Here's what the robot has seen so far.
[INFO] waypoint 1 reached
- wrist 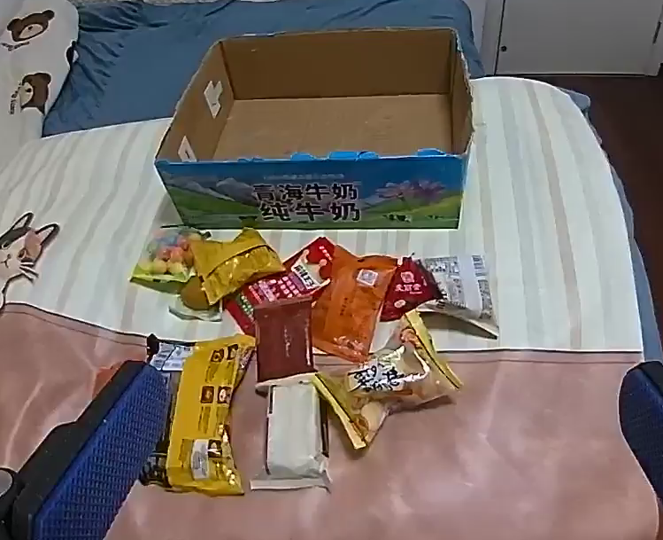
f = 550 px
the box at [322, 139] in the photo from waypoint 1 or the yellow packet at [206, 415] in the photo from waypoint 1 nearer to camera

The yellow packet is nearer.

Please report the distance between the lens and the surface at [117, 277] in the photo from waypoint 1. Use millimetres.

The surface at [117, 277] in the photo from waypoint 1 sits about 608 mm away.

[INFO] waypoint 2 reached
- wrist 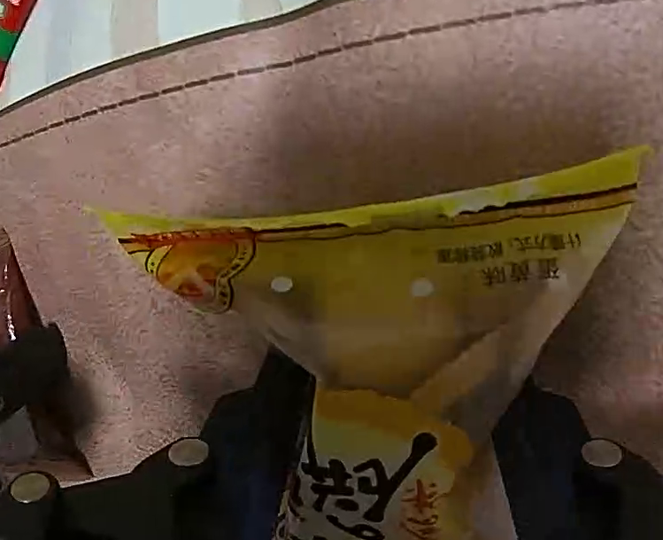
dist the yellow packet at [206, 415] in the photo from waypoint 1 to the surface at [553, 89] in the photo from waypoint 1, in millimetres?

Close to 664 mm.

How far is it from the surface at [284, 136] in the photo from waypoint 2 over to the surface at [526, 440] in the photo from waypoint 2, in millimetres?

The distance is about 81 mm.

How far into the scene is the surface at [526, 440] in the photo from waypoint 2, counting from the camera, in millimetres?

Roughly 78 mm from the viewpoint.

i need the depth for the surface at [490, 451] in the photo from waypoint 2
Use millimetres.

Around 79 mm.

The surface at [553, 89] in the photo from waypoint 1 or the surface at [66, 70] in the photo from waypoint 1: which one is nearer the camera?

The surface at [553, 89] in the photo from waypoint 1 is nearer.

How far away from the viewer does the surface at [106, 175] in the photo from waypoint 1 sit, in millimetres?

Maybe 701 mm.

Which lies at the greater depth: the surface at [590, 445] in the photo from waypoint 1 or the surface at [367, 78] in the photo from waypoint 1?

The surface at [367, 78] in the photo from waypoint 1, by depth.

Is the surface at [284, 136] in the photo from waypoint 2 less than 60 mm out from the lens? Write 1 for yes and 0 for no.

0

